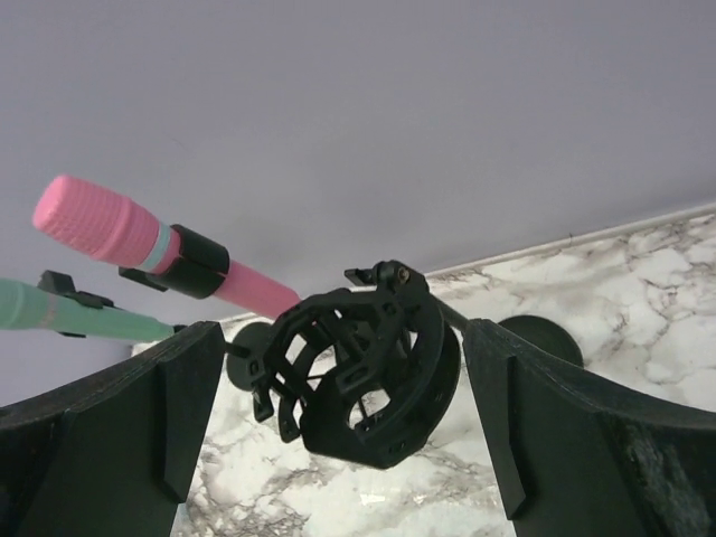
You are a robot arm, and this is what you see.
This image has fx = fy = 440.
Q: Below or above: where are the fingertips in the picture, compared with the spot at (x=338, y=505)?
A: above
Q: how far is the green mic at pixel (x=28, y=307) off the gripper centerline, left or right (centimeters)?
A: left: 28.6 centimeters
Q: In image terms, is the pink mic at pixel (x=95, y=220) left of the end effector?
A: yes
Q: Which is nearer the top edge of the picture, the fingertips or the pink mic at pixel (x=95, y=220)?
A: the pink mic at pixel (x=95, y=220)
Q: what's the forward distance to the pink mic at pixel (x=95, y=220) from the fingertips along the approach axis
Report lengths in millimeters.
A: 108 millimeters
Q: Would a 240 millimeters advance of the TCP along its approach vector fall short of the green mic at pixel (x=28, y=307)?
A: no
